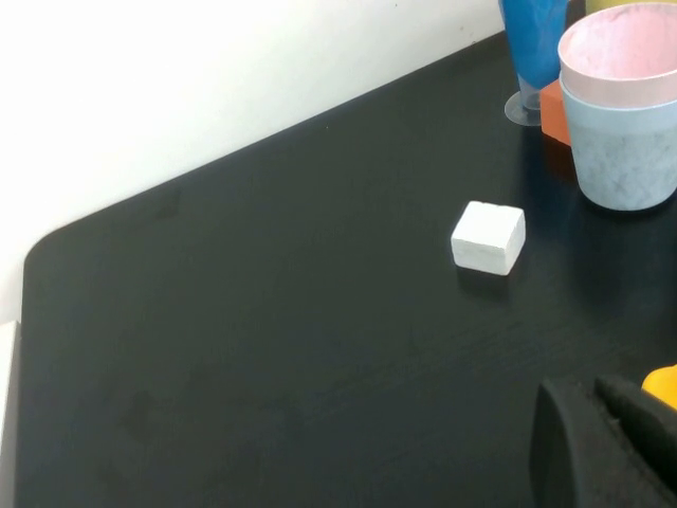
Q: Can you tell me if the white cube @ x=490, y=233 is too wide for a gripper that opens to 30 mm? Yes or no?
A: Yes.
Q: Relative to the white cube @ x=490, y=233, tell me if the pink cup is right or left in the image.
A: Right.
Q: quick one: in the image, would the pink cup go down or up to get to the white cube @ x=490, y=233?
A: Down.
